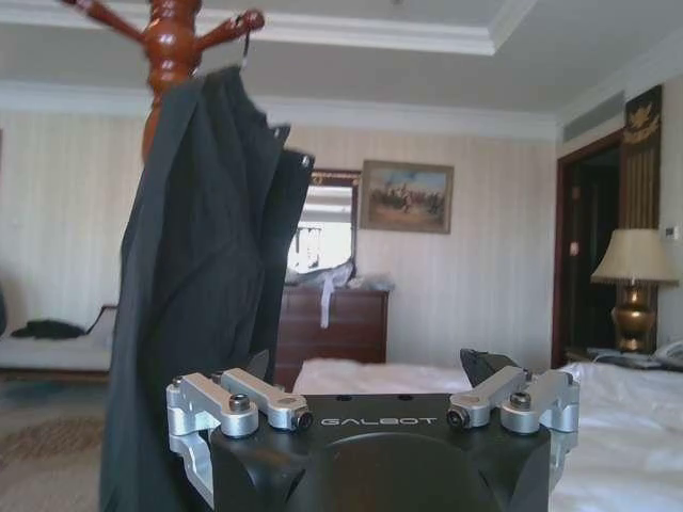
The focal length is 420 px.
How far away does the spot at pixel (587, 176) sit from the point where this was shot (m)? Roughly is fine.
approximately 3.7 metres

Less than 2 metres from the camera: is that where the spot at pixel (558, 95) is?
no

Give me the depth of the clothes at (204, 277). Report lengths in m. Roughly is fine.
approximately 0.4 metres

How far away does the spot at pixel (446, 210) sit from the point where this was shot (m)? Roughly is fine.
approximately 3.8 metres

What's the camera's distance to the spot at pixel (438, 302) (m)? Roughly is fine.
approximately 3.8 metres

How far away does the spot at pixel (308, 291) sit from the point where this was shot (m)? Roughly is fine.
approximately 3.2 metres

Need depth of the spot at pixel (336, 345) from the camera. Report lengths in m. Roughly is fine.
approximately 3.2 metres

